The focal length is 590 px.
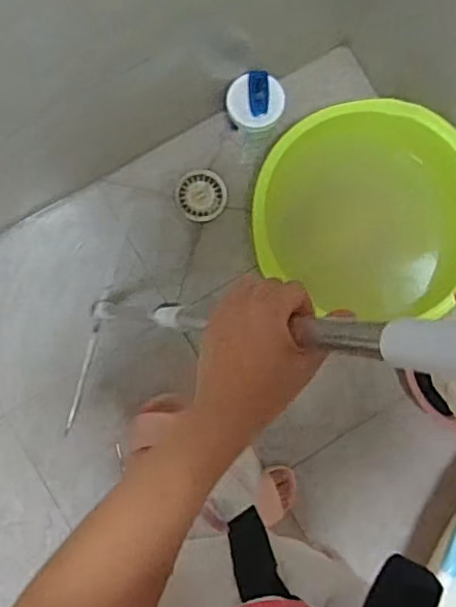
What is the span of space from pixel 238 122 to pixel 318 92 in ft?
0.922

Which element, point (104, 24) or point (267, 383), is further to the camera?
point (104, 24)

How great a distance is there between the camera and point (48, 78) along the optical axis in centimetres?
81.2

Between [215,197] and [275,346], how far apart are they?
0.932 meters

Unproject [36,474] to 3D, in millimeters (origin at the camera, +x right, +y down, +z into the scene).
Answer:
(-382, 342, 1168)

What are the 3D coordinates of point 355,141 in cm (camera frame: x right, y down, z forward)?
(24.8, -31.5, 116.4)

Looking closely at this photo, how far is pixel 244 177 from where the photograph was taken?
1.301 metres

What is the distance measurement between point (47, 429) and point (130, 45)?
746 millimetres

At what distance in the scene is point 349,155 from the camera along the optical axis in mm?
1178

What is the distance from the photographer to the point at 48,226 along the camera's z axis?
121.4 centimetres

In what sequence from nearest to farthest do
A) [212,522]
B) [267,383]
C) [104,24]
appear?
[267,383] → [212,522] → [104,24]

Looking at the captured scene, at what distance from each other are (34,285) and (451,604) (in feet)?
3.509

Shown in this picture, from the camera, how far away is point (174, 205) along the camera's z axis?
1.249m

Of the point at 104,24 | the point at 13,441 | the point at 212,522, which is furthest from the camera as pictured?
the point at 13,441

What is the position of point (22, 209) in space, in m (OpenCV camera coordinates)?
(-0.405, -0.185, 1.154)

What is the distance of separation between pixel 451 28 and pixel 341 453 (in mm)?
827

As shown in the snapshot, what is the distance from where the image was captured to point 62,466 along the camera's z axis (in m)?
1.172

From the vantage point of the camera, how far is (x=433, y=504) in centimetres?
122.3

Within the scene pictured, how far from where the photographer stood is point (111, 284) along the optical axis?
3.914ft

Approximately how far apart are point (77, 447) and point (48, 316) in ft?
0.896

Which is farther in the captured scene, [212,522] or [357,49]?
[357,49]

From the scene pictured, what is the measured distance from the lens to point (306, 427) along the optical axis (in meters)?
1.248

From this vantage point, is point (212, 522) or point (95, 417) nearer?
point (212, 522)
